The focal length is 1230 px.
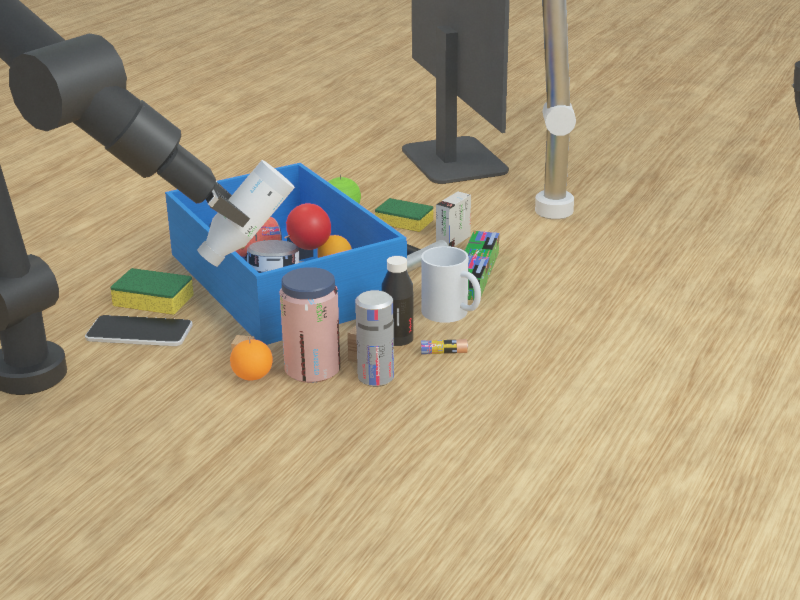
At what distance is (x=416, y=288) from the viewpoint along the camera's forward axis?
2.05m

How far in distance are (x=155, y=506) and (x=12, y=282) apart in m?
0.40

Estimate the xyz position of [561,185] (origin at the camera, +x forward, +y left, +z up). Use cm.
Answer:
(227.1, -29.9, 21.2)

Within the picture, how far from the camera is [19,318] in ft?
5.65

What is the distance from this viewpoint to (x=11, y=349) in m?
1.76

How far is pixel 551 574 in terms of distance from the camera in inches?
55.64

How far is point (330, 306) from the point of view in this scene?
5.710 ft

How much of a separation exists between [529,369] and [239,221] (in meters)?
0.61

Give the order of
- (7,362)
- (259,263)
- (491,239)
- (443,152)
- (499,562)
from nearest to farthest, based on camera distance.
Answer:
(499,562) → (7,362) → (259,263) → (491,239) → (443,152)

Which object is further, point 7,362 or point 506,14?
point 506,14

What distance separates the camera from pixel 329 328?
1754mm

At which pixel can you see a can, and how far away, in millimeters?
(375, 338), 1735 millimeters

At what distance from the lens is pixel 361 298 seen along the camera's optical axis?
173.3cm

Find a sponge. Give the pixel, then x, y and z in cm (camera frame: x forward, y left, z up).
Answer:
(152, 291), at (197.3, 39.8, 1.4)

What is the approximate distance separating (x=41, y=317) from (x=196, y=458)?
341mm

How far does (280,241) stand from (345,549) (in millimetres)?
712

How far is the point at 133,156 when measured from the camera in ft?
4.32

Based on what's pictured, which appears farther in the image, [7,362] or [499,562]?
[7,362]

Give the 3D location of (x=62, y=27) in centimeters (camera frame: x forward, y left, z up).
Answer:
(350.7, 96.4, 77.9)
